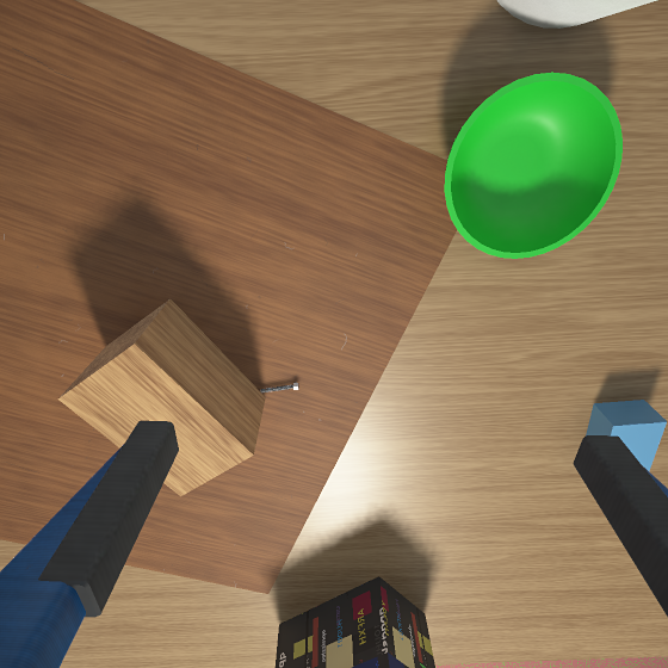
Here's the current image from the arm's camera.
Question: Estimate how far from the lens the bolt seen at [282, 388] is. Measure in cm. Answer in a sentence.
Answer: It's 28.0 centimetres away.

Question: i need the depth for pixel [246, 246]
Measure in cm. Tell me briefly.
Answer: Estimated at 23.8 centimetres.

Question: Estimate the distance between the camera and the block seen at [173, 391]. Measure in cm. Tell me briefly.
Answer: Looks like 21.9 centimetres.

Question: Estimate the camera's range to the bowl seen at [533, 165]. Measure in cm. Answer in a sentence.
Answer: The bowl seen at [533, 165] sits about 21.7 centimetres away.

Question: From where this photo was taken, how far away is pixel [447, 239] in cm? Tell me briefly.
Answer: Maybe 23.8 centimetres.

